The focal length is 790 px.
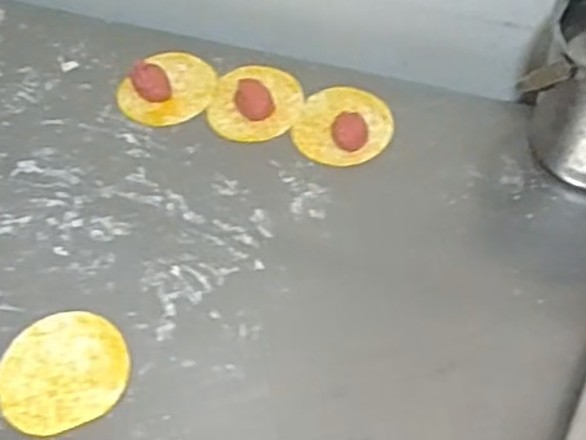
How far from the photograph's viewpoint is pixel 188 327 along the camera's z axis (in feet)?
1.906

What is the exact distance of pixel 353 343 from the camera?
0.575 metres

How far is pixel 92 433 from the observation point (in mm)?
536

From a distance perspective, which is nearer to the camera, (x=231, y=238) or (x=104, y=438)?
(x=104, y=438)

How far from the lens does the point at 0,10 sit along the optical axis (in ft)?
2.473

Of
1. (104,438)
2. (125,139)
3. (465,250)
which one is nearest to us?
(104,438)

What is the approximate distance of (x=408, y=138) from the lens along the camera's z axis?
26.86 inches

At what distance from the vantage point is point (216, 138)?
2.230 ft

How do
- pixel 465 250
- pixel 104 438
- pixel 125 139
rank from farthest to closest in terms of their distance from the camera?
pixel 125 139, pixel 465 250, pixel 104 438

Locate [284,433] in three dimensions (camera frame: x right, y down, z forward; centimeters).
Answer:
(-0.6, 14.3, 53.8)

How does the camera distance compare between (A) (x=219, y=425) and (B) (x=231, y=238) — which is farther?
(B) (x=231, y=238)

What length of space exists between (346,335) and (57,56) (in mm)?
378

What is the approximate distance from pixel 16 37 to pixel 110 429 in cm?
39.6

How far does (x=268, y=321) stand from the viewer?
584mm

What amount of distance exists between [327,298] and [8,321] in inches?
9.31

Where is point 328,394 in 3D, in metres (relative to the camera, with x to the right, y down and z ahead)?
(0.025, 0.121, 0.554)

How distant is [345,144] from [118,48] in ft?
0.764

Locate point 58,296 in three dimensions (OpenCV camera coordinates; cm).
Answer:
(-17.6, 5.7, 59.4)

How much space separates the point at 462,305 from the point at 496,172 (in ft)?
0.436

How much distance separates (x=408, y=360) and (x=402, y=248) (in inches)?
3.64

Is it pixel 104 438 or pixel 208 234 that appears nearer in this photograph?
pixel 104 438

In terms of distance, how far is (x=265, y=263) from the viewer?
0.613m

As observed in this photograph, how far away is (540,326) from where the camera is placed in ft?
1.911
